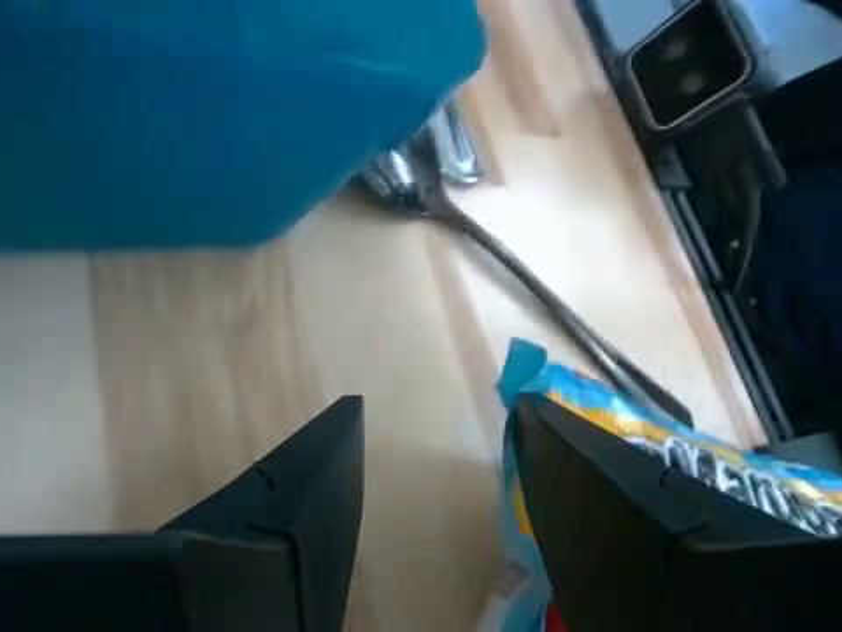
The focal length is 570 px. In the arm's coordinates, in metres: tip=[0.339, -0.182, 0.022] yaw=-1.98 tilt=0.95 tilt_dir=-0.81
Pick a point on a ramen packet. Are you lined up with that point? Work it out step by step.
Ramen packet: at (797, 492)
Going straight down, the gripper lands at: (377, 459)
Gap right in the image ~ 0.095 m
Gap up in the image ~ -0.007 m
Image right, in the arm's axes = (cos(yaw), sin(yaw)) = (cos(-1.98), sin(-1.98)) = (-0.398, -0.917)
Image up, in the arm's axes = (-sin(yaw), cos(yaw)) = (0.917, -0.398)
Move = gap right * image right + gap up * image up = 0.095 * (-0.398, -0.917) + (-0.007) * (0.917, -0.398) = (-0.044, -0.084) m
New position = tip + move = (0.339, -0.182) + (-0.044, -0.084) = (0.295, -0.266) m
Distance to move = sqrt((-0.044)**2 + (-0.084)**2) = 0.095 m
Lined up (within 0.02 m)? 0.095 >= 0.02, so no
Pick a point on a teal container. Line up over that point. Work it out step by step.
Teal container: at (55, 123)
Going straight down, the gripper lands at: (377, 459)
Gap right in the image ~ -0.074 m
Gap up in the image ~ 0.023 m
Image right, in the arm's axes = (cos(yaw), sin(yaw)) = (cos(-1.98), sin(-1.98)) = (-0.398, -0.917)
Image up, in the arm's axes = (-sin(yaw), cos(yaw)) = (0.917, -0.398)
Move = gap right * image right + gap up * image up = -0.074 * (-0.398, -0.917) + 0.023 * (0.917, -0.398) = (0.051, 0.059) m
New position = tip + move = (0.339, -0.182) + (0.051, 0.059) = (0.390, -0.123) m
Distance to move = sqrt(0.051**2 + 0.059**2) = 0.078 m
Lined up before the move (within 0.02 m)? 0.078 >= 0.02, so no
